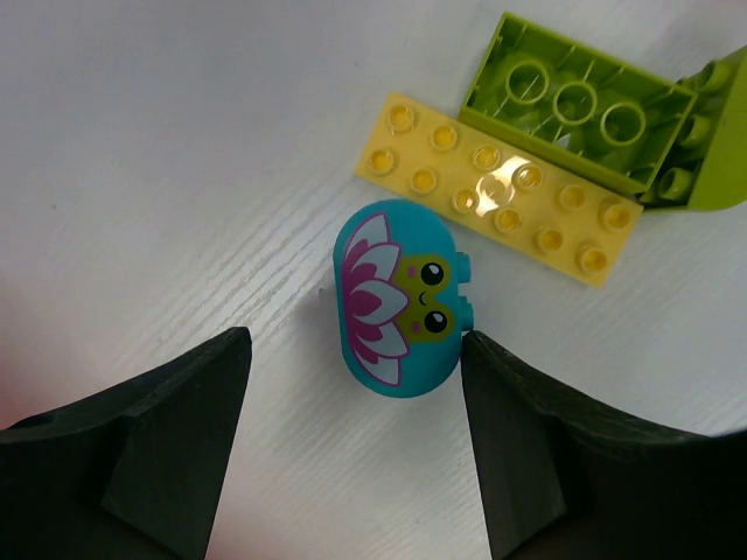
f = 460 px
the green brick at (600,117) left-right relation to gripper: Right
the green brick at (600,117) along-axis offset from fingertips: 45 mm
